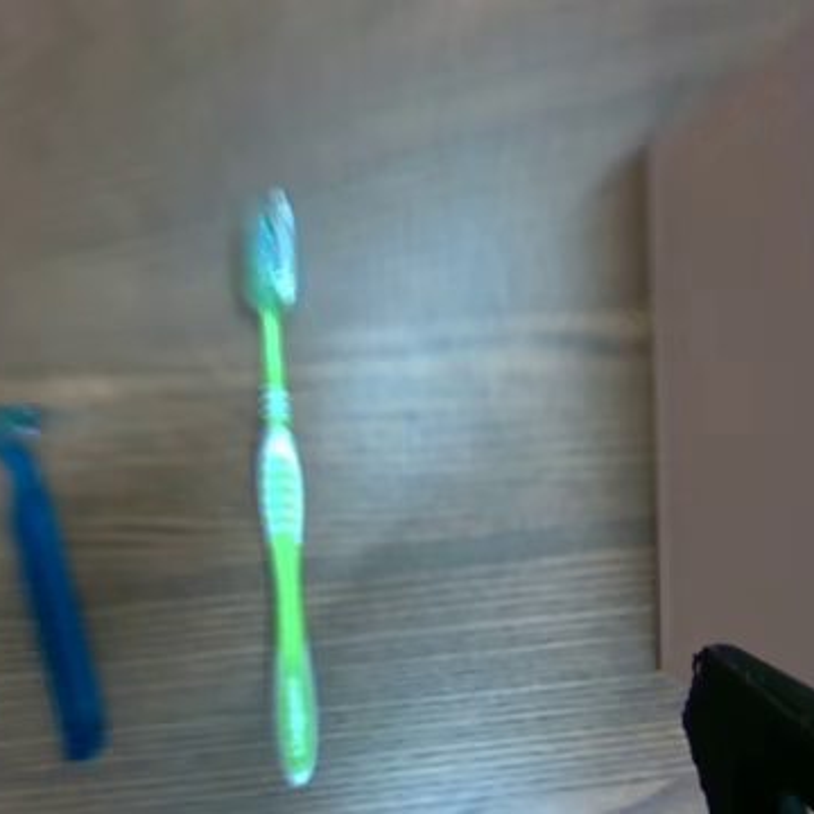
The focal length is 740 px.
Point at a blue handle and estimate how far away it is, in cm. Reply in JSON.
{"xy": [30, 516], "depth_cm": 23.9}
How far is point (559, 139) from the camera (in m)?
0.253
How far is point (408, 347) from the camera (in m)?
0.249
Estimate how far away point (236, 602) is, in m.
0.244
